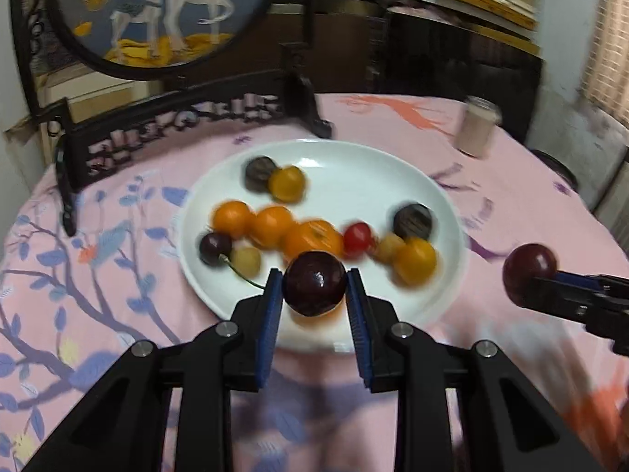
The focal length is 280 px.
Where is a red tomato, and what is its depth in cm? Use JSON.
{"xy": [358, 236], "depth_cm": 22.4}
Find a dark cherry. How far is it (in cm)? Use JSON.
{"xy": [314, 289], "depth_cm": 10.9}
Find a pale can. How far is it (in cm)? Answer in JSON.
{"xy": [479, 128], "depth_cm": 38.2}
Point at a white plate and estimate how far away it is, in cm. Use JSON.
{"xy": [410, 188], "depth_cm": 29.9}
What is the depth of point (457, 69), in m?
1.022
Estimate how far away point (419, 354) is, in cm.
6.5
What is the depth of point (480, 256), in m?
0.251
